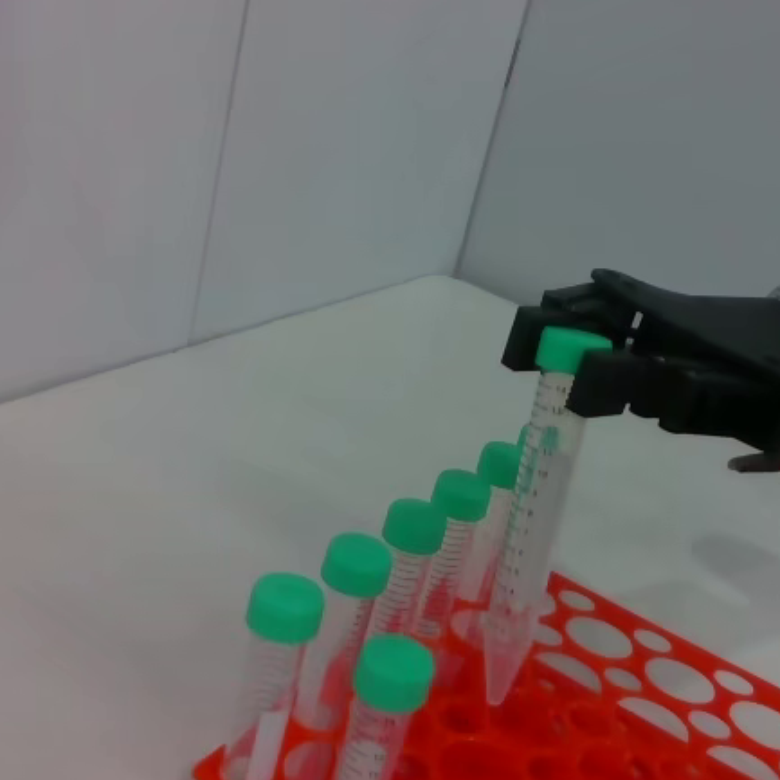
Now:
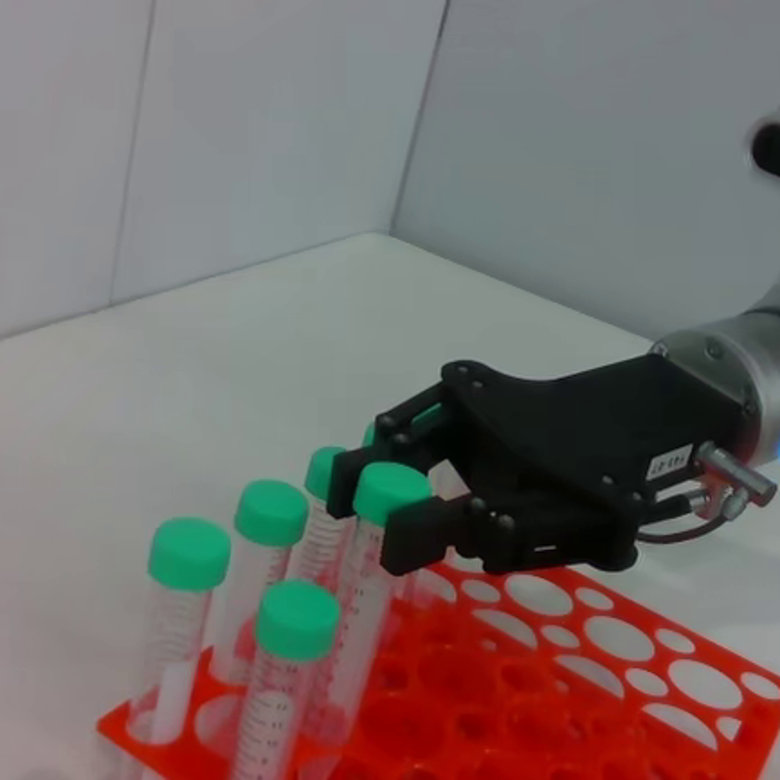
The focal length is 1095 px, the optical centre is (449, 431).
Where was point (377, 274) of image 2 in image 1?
[444, 315]
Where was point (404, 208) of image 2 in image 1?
[470, 248]
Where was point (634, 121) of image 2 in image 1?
[701, 164]
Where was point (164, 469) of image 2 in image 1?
[243, 510]
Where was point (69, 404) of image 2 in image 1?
[152, 445]
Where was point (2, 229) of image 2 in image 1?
[91, 277]
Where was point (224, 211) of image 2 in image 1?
[298, 255]
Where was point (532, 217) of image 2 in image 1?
[597, 258]
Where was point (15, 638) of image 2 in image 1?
[105, 678]
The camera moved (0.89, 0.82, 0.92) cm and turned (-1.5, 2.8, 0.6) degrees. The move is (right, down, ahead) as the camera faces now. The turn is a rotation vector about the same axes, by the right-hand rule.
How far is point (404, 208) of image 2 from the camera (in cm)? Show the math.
Match in image 1: (470, 248)
Lens distortion: small
Corrected for the turn = (470, 248) rotated by (1.5, -2.8, -0.6) degrees = (414, 218)
Shift in x = 414 − 404 = 10 px
Pixels from centre = 414 − 449 = -35 px
Depth = (focal length × move right − pixels from centre × move ahead) ÷ shift = (1095 × 0.89 − (-35) × 0.92) ÷ 10 = (974.55 − (-32.2)) ÷ 10 = 1006.75 ÷ 10 = 100.7 cm
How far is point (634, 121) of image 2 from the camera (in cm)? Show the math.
Match in image 1: (701, 164)
Lens distortion: small
Corrected for the turn = (701, 164) rotated by (1.5, -2.8, -0.6) degrees = (644, 134)
Shift in y = 134 − 121 = 13 px
Pixels from centre = 134 − 431 = -297 px
Depth = (focal length × move down − pixels from centre × move ahead) ÷ shift = (1095 × 0.82 − (-297) × 0.92) ÷ 13 = (897.9 − (-273.24)) ÷ 13 = 1171.14 ÷ 13 = 90.1 cm
